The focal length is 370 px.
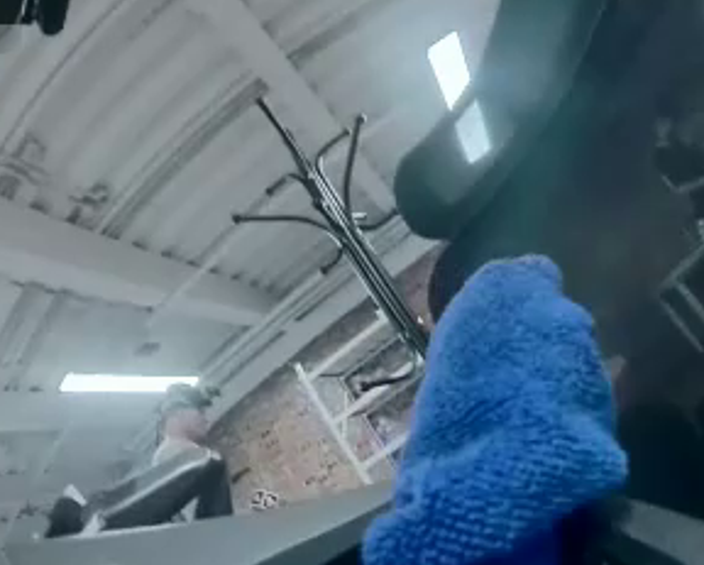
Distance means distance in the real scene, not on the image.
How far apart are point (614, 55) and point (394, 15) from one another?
7.218ft

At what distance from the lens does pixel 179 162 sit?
7.156 feet

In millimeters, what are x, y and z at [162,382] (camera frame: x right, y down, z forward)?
(-1473, 732, 2830)

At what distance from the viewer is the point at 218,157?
228.6 cm

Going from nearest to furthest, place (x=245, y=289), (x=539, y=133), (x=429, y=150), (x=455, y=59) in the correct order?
1. (x=539, y=133)
2. (x=429, y=150)
3. (x=455, y=59)
4. (x=245, y=289)

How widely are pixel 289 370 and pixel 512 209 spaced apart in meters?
3.748

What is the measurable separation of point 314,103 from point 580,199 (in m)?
2.065

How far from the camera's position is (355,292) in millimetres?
3585

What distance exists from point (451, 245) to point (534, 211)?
0.437ft

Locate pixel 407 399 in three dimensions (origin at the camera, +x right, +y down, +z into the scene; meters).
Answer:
(0.439, 1.011, 3.091)

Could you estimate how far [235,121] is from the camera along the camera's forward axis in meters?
2.143

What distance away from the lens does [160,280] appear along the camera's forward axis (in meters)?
2.543

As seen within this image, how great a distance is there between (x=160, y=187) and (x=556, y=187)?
7.954 feet

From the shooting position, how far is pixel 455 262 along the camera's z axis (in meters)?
0.419

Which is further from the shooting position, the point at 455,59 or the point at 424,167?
the point at 455,59

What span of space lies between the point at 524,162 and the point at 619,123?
10.2 centimetres

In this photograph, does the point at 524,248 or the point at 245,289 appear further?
the point at 245,289

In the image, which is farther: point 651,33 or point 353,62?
point 353,62

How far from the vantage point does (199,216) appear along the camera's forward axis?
101.66 inches

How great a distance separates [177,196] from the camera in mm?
2362

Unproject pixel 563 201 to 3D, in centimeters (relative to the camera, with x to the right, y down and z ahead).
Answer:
(17.1, -7.0, 26.8)

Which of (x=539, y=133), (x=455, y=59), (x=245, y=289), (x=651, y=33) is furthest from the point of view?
(x=245, y=289)

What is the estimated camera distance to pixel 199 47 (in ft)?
5.605
